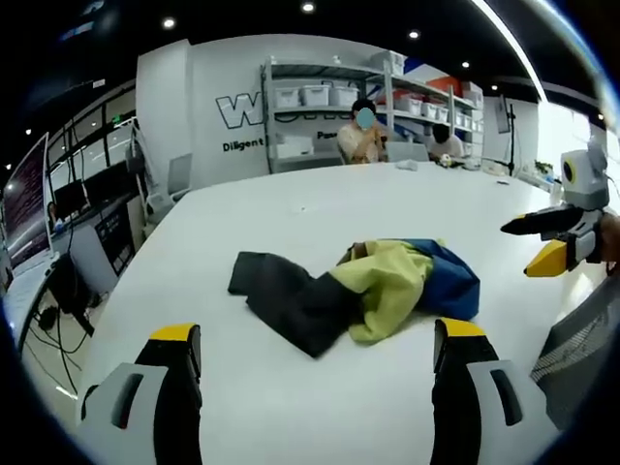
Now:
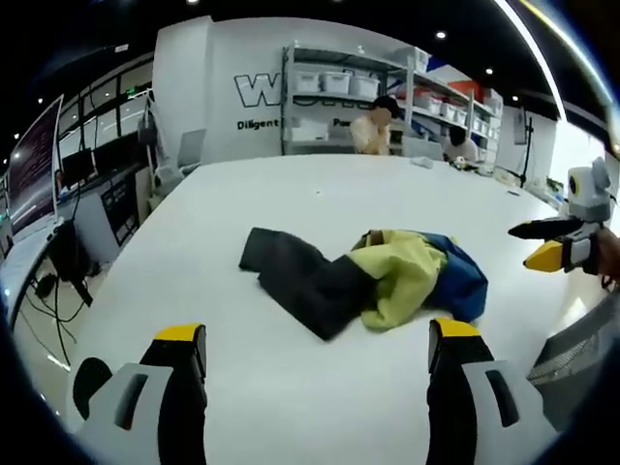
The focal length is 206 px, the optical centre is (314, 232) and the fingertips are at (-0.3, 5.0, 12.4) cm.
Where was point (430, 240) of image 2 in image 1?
[415, 246]
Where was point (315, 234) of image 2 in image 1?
[300, 253]
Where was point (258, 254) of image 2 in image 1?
[245, 277]
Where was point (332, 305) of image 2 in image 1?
[318, 323]
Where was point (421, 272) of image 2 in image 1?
[405, 281]
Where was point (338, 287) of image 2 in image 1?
[322, 305]
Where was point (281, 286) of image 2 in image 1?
[268, 307]
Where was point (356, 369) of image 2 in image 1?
[345, 383]
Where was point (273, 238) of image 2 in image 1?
[259, 260]
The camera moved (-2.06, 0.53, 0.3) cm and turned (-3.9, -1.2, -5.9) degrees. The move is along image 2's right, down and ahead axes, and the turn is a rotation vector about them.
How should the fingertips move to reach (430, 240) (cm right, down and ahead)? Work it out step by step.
In image 1: (415, 246)
Lens distortion: too large to triangulate
Depth ≈ 26.9 cm
Right of the camera ≈ 17.1 cm
Down from the camera ≈ 1.2 cm
Offset = (right, down, depth) - fingertips = (17.1, 1.2, 26.9) - (-0.3, 5.0, 12.4) = (17.4, -3.8, 14.5) cm
Between the fingers? no
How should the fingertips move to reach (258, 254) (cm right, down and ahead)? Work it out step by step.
In image 1: (245, 277)
Lens distortion: too large to triangulate
Depth ≈ 30.1 cm
Right of the camera ≈ -8.5 cm
Down from the camera ≈ 3.3 cm
Offset = (right, down, depth) - fingertips = (-8.5, 3.3, 30.1) - (-0.3, 5.0, 12.4) = (-8.2, -1.7, 17.7) cm
Between the fingers? no
